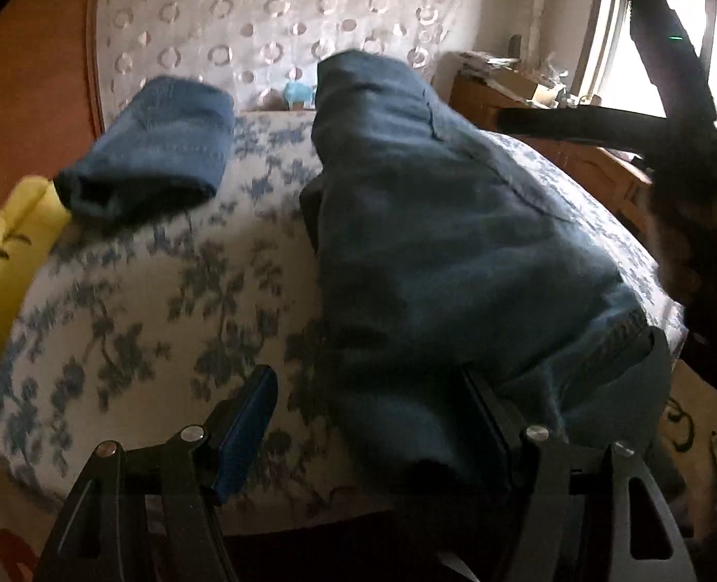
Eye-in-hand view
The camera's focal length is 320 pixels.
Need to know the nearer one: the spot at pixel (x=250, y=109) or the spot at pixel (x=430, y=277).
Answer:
The spot at pixel (x=430, y=277)
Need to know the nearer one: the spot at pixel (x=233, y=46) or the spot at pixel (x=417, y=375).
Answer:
The spot at pixel (x=417, y=375)
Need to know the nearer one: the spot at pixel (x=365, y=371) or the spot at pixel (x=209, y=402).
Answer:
The spot at pixel (x=365, y=371)
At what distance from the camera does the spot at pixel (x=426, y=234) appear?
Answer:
0.127 m
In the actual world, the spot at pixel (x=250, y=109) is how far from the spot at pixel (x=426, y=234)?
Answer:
2.080 m
